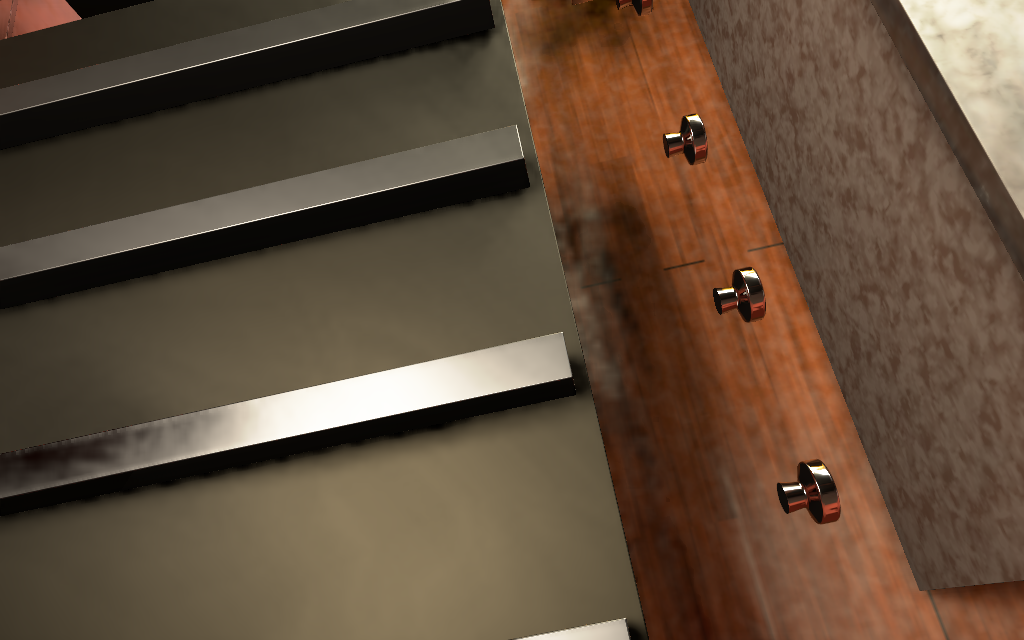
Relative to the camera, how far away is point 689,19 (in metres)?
2.518

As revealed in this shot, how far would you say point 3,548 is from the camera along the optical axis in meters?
0.910

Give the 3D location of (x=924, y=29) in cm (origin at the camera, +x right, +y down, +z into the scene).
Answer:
(62.3, -43.9, 104.8)

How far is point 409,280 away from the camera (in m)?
0.982

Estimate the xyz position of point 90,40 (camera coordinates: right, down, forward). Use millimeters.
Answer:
(-781, -518, 1284)

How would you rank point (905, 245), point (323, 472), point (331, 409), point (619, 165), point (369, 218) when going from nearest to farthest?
point (331, 409), point (323, 472), point (369, 218), point (905, 245), point (619, 165)

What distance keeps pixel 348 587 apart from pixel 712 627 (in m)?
1.228

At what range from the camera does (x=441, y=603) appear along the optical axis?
80.4cm

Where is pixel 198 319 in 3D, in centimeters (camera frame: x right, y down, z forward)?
(-45.6, -0.1, 100.7)

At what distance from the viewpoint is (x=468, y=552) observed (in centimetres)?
82.3

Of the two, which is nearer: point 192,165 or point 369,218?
point 369,218

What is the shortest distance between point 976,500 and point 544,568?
103.2 centimetres

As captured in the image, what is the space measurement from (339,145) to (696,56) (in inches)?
69.33

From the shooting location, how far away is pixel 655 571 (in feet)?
5.914

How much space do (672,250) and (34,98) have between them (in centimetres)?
164.9

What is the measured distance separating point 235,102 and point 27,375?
0.532 meters

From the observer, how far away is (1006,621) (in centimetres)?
164.7

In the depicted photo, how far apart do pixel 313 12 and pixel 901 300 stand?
4.217 feet

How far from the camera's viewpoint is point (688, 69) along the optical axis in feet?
7.970

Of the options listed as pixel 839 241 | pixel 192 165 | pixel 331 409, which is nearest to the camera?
pixel 331 409

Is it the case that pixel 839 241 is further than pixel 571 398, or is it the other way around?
pixel 839 241

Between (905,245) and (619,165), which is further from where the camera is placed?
(619,165)

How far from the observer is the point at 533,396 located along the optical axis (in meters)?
0.844
